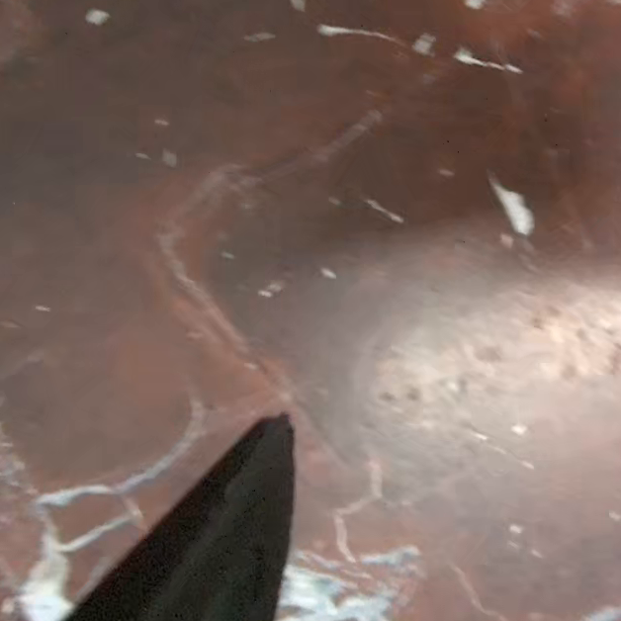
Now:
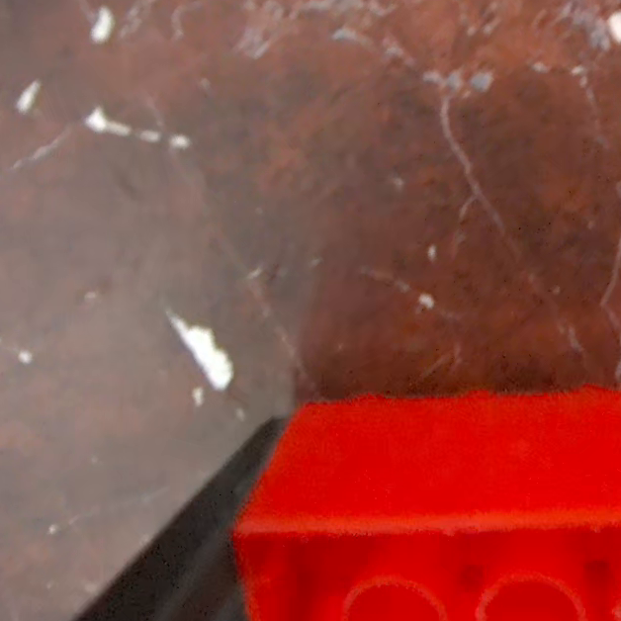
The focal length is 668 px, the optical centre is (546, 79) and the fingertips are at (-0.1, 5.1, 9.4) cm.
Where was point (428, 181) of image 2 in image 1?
out of view
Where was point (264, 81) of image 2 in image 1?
[566, 30]
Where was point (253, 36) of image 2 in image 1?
[562, 3]
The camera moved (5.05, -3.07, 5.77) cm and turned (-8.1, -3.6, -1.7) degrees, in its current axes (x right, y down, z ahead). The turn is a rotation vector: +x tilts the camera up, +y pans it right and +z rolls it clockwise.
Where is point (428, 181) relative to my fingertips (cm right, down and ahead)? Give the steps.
In image 1: out of view, so can't triangulate
Depth by eye ~ 8.8 cm
Right of the camera = (x - centre x) * depth / focal length = (428 - 546) * 8.8 / 668 = -1.6 cm
Down from the camera = (y - centre y) * depth / focal length = (181 - 79) * 8.8 / 668 = 1.3 cm
Offset = (right, down, depth) - fingertips = (-1.6, 1.3, 8.8) - (-0.1, 5.1, 9.4) = (-1.5, -3.8, -0.6) cm
Between the fingers? no
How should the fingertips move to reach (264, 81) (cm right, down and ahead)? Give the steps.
In image 1: (566, 30)
Lens distortion: small
Corrected for the turn = (566, 30) rotated by (8.1, 3.6, 1.7) degrees = (612, -66)
Parallax in x = 612 - 264 = 348 px
Pixels from centre = 612 - 546 = 66 px
Depth = (focal length * move right - pixels from centre * move ahead) / parallax = (668 * 5.05 - 66 * 5.77) / 348 = (3373.4 - 380.82) / 348 = 2992.58 / 348 = 8.6 cm
Right of the camera = (x - centre x) * depth / focal length = (264 - 546) * 8.6 / 668 = -3.6 cm
Down from the camera = (y - centre y) * depth / focal length = (81 - 79) * 8.6 / 668 = 0.0 cm
Offset = (right, down, depth) - fingertips = (-3.6, 0.0, 8.6) - (-0.1, 5.1, 9.4) = (-3.5, -5.1, -0.8) cm
Between the fingers? no
